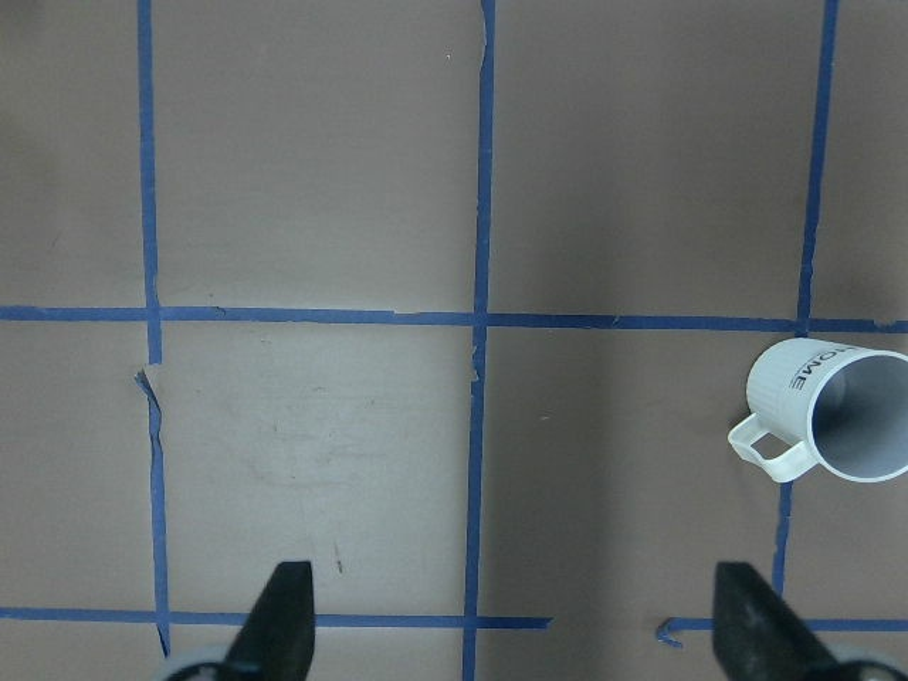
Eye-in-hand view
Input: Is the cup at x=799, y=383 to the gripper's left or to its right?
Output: right
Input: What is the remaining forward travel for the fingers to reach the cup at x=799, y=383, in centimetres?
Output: 26.5 centimetres
